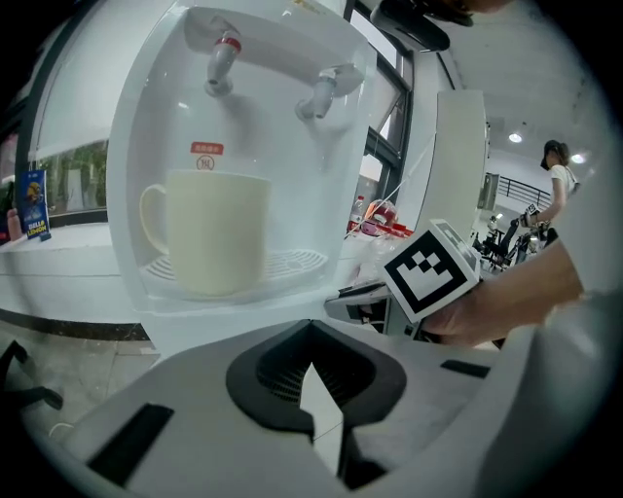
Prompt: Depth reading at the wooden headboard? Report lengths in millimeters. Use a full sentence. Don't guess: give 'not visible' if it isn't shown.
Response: not visible

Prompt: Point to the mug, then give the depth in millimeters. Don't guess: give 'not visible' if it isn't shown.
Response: (217, 232), 82 millimeters

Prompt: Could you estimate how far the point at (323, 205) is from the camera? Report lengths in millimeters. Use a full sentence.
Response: Relative to the camera, the point at (323, 205) sits at a depth of 215 millimeters.

